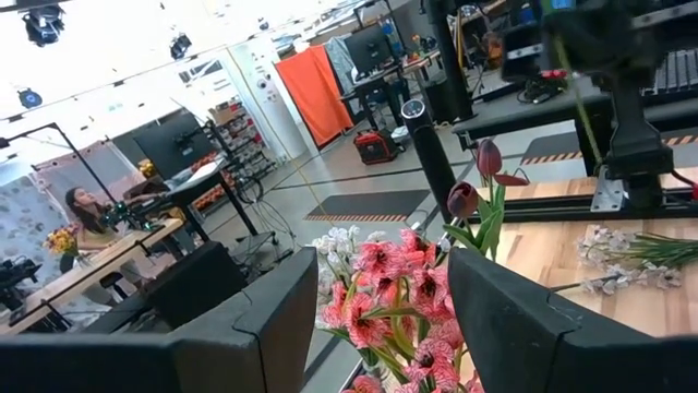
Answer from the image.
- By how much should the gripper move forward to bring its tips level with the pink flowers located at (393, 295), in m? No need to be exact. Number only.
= 0.08
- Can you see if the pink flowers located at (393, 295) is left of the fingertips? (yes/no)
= No
